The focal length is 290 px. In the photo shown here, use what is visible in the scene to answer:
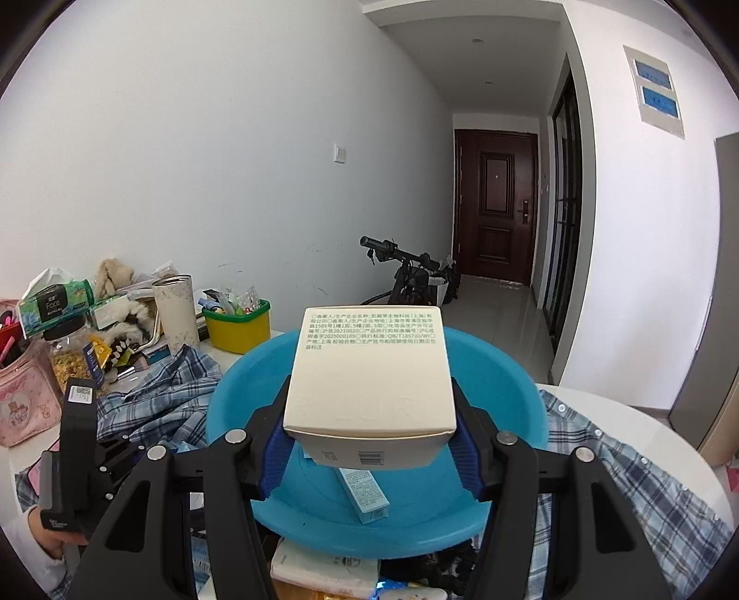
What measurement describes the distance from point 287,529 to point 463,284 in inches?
146.88

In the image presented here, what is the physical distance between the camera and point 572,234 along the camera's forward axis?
171.5 centimetres

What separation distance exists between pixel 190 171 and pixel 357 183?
0.982 metres

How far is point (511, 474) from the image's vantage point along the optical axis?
0.059 meters

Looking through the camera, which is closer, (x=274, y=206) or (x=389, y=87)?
(x=274, y=206)

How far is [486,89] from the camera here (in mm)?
2295

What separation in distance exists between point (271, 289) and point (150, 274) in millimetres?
504

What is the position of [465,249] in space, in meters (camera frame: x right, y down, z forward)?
(1.407, -0.866, 3.825)

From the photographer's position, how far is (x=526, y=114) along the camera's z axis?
2700mm

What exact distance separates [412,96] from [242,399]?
259.8 cm

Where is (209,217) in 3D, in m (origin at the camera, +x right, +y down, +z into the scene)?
(-0.482, -0.283, 0.742)

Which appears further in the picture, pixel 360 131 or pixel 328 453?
pixel 360 131

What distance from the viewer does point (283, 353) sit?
368 millimetres

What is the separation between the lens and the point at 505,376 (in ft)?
0.960

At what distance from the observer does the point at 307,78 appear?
91.8 cm

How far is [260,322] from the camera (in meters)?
0.528

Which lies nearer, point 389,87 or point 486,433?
point 486,433

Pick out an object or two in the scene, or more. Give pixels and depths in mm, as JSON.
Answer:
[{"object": "blue basin", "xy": [508, 383], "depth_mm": 283}, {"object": "cream carton", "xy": [370, 388], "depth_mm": 95}]
